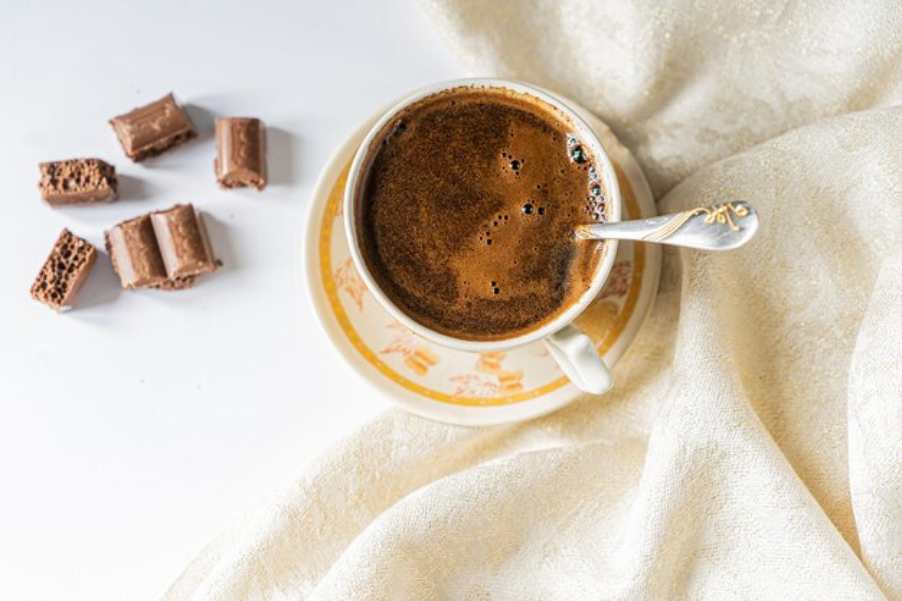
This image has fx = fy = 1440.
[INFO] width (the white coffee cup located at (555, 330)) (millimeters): 90
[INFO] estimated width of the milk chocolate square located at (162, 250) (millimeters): 39
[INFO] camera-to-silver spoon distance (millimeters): 466
